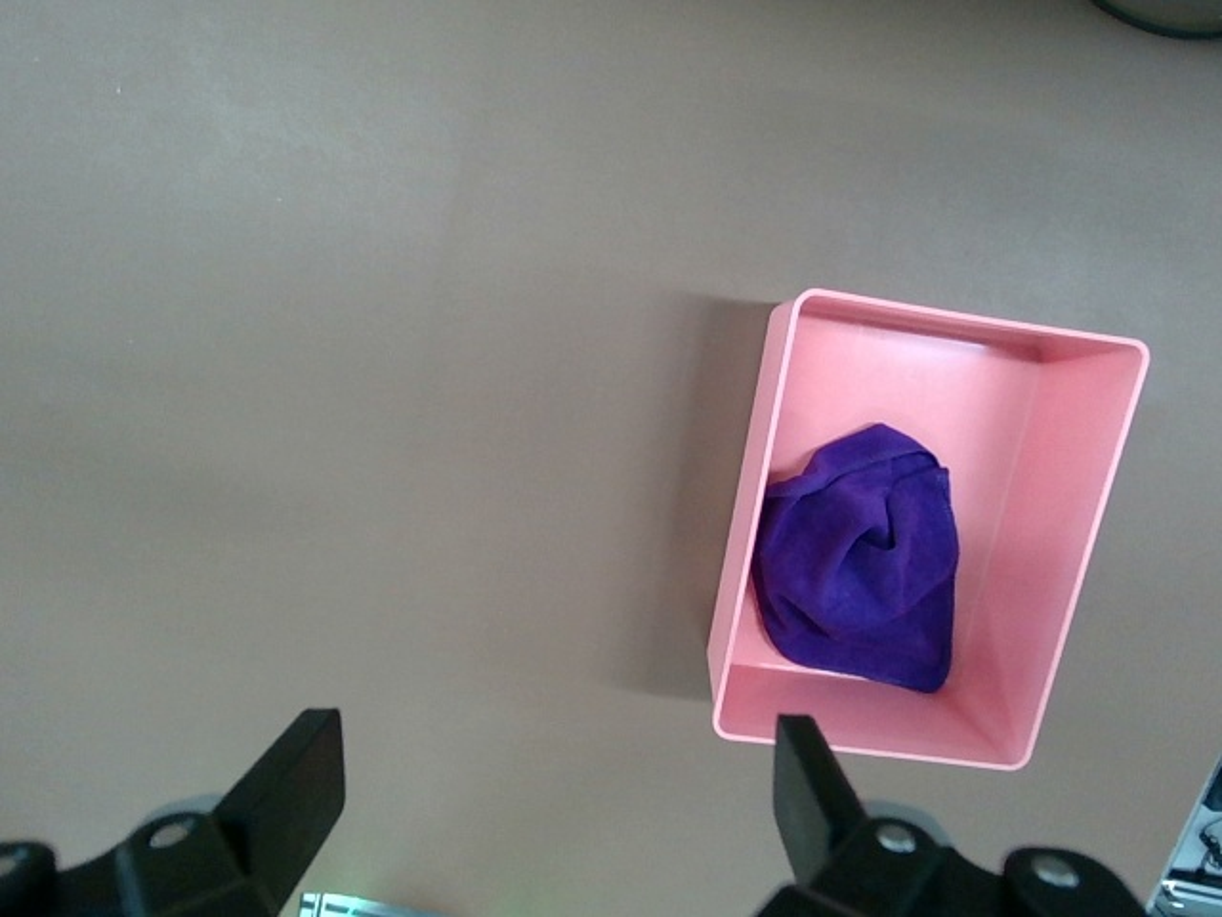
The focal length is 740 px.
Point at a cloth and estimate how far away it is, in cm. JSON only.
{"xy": [863, 554], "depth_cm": 56.5}
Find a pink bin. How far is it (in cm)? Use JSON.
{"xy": [1070, 516], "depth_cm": 53.6}
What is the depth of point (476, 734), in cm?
64.0
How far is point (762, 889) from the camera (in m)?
0.681
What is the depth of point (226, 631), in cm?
61.3
